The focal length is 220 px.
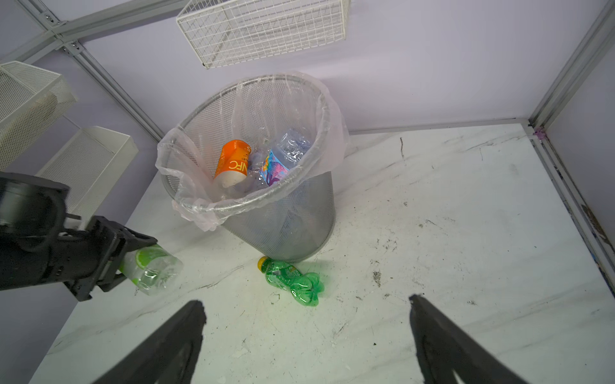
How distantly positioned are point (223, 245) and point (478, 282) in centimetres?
54.3

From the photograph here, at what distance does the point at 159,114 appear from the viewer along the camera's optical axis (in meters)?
0.765

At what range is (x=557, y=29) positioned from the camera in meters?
0.414

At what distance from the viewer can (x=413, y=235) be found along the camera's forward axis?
45.5 cm

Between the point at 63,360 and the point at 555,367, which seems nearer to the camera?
the point at 555,367

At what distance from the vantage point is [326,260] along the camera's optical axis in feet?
1.546

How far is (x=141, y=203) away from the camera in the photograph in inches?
28.42

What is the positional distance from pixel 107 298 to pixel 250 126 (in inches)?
22.08

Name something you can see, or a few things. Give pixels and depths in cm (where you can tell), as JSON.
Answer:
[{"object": "bin", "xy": [289, 226], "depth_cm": 34.2}, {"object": "lobed green bottle", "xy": [292, 279], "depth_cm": 40.3}, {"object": "clear bottle", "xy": [156, 269]}]

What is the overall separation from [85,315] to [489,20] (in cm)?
110.5

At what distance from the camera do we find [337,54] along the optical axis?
51.5 centimetres

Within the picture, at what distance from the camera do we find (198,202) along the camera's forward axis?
259 millimetres

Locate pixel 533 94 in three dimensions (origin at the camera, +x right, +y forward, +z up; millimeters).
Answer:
(549, 515, 204)

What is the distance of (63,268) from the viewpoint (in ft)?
0.905

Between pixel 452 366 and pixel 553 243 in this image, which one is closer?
pixel 452 366

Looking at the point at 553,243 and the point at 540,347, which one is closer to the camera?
the point at 540,347

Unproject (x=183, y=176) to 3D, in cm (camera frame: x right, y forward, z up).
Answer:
(-15.9, 28.5, 1.2)

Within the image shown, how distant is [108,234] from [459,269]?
58.7 cm
